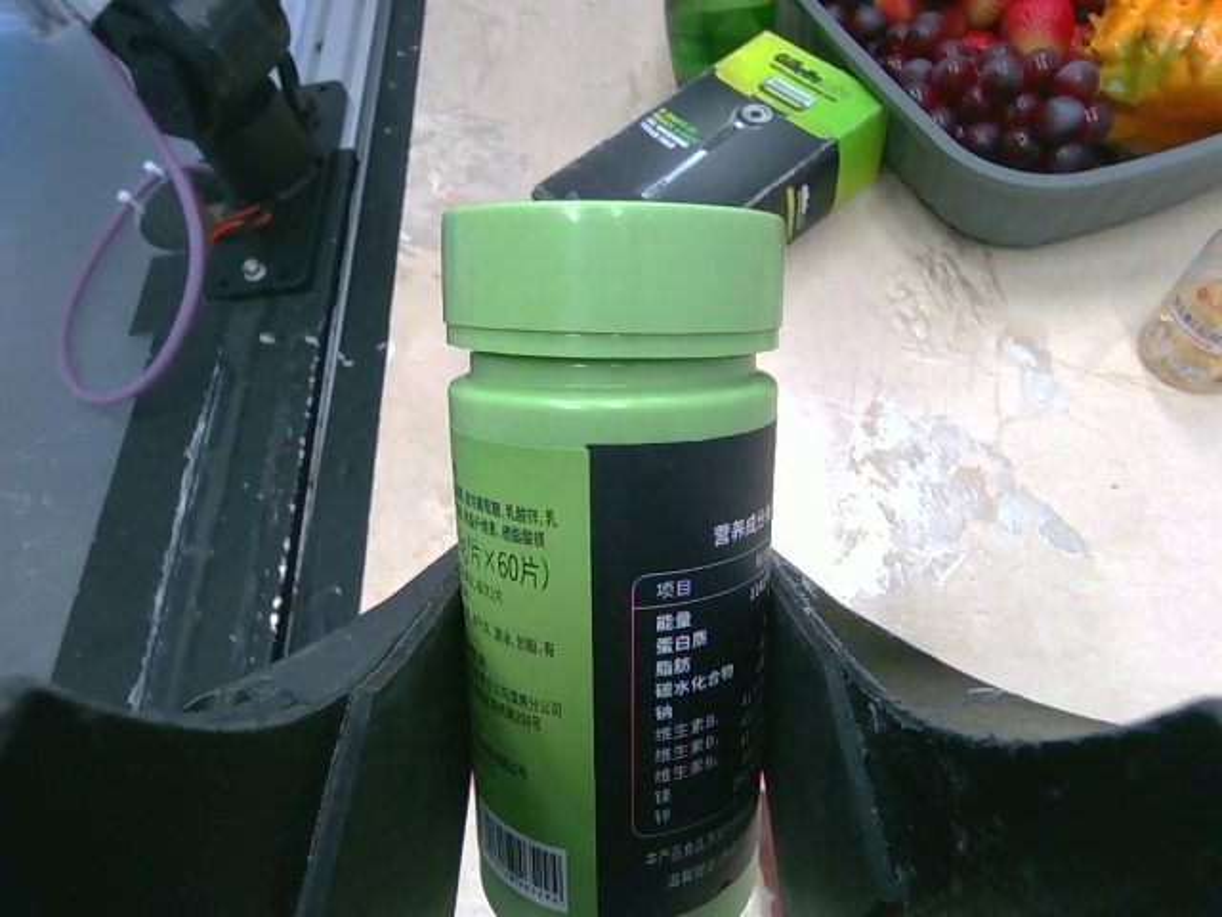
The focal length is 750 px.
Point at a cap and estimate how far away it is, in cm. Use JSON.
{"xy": [545, 277], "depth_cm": 8.8}
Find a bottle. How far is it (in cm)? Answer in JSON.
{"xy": [613, 409], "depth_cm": 9.0}
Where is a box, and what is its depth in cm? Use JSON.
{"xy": [774, 132], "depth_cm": 40.4}
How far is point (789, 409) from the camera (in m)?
0.384
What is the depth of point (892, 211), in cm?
43.6
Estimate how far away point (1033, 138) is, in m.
0.376
